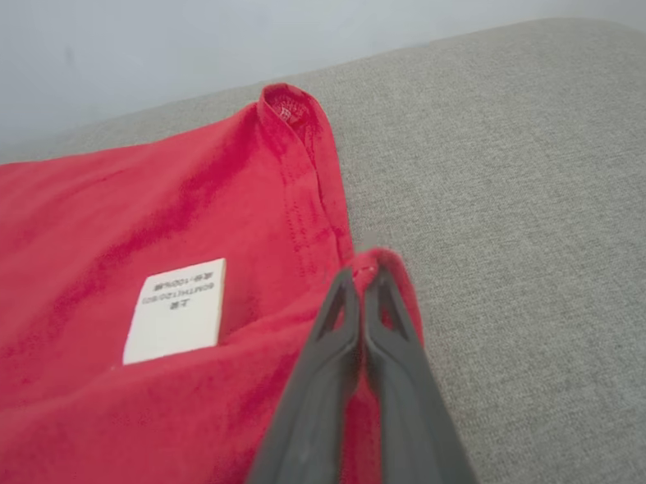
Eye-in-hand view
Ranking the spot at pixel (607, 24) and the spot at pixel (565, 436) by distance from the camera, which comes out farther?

the spot at pixel (607, 24)

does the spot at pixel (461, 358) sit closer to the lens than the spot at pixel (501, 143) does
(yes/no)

yes

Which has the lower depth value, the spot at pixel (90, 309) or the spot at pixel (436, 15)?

the spot at pixel (90, 309)

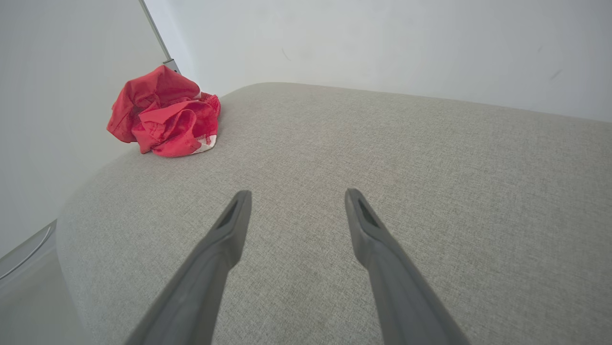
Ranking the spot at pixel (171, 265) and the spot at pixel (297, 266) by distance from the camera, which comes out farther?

the spot at pixel (171, 265)

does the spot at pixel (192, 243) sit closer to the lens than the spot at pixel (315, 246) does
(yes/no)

no

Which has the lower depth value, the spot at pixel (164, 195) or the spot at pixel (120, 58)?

the spot at pixel (164, 195)

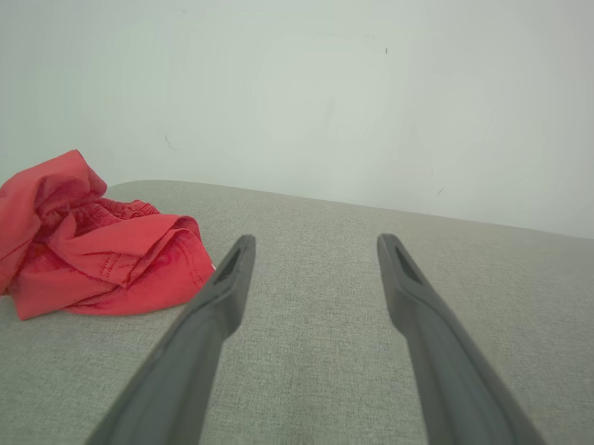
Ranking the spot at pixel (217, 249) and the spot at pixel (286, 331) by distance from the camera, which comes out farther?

the spot at pixel (217, 249)

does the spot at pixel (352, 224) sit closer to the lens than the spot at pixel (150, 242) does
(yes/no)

no

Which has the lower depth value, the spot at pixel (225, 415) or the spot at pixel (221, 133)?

the spot at pixel (225, 415)

